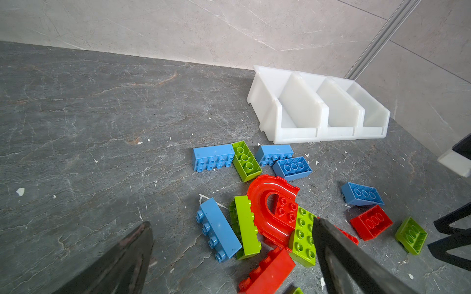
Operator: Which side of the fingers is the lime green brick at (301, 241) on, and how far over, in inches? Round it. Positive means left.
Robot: -4
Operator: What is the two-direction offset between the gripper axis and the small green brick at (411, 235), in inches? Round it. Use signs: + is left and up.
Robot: -12, -7
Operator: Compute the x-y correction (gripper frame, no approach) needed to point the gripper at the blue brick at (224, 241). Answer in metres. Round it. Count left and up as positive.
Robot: +0.01, -0.09
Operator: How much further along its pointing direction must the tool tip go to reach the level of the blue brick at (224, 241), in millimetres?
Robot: 55
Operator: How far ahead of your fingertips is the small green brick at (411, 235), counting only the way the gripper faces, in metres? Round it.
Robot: 0.12
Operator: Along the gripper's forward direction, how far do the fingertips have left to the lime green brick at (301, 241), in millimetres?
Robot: 77
